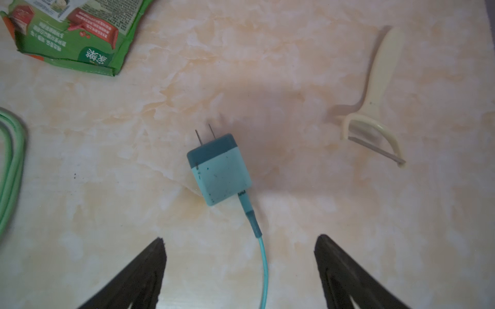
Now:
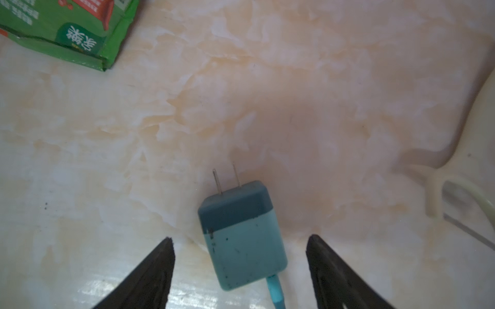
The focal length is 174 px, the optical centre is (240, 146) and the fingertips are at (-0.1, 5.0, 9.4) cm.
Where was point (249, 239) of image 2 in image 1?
[223, 167]
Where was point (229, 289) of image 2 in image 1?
[213, 204]
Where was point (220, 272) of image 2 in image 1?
[205, 191]
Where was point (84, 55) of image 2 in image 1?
[99, 66]
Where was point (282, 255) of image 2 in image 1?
[246, 175]
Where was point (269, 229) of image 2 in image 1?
[236, 158]
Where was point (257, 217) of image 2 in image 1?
[227, 152]
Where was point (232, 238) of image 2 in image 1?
[211, 167]
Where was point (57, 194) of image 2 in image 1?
[83, 166]
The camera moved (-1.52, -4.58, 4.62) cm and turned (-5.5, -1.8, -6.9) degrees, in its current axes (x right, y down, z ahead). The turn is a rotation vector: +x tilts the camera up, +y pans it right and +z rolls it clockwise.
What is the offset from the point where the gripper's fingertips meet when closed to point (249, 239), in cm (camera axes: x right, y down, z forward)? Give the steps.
In image 1: (223, 167)
Lens distortion: small
With the camera's turn undone = (223, 167) rotated by (5.5, 1.8, 6.9) degrees = (227, 148)
Parallax in y = 148 - 239 = -91 px
Pixels from centre = 148 - 146 = 2 px
Depth = (focal length * move down - pixels from centre * move ahead) / parallax = (174 * (-4.58) - 2 * 4.62) / (-91) = (-796.92 - 9.24) / (-91) = -806.16 / (-91) = 8.9 cm
Right of the camera ~ 0.5 cm
Down from the camera ~ 4.5 cm
From the fingertips = (right, down, depth) - fingertips = (0.5, 4.5, 8.9) - (-0.1, 5.0, 9.4) = (0.6, -0.5, -0.5) cm
Would the fingertips close on that exact spot? yes
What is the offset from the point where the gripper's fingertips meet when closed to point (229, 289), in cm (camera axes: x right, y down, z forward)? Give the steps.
In image 1: (213, 204)
Lens distortion: small
With the camera's turn undone = (213, 204) rotated by (5.5, 1.8, 6.9) degrees = (214, 183)
Parallax in y = 183 - 289 = -106 px
Pixels from centre = 183 - 146 = 37 px
Depth = (focal length * move down - pixels from centre * move ahead) / parallax = (174 * (-4.58) - 37 * 4.62) / (-106) = (-796.92 - 170.94) / (-106) = -967.86 / (-106) = 9.1 cm
Right of the camera ~ -0.6 cm
Down from the camera ~ 7.1 cm
From the fingertips = (right, down, depth) - fingertips = (-0.6, 7.1, 9.1) - (-0.1, 5.0, 9.4) = (-0.5, 2.1, -0.3) cm
Would the fingertips close on that exact spot? maybe
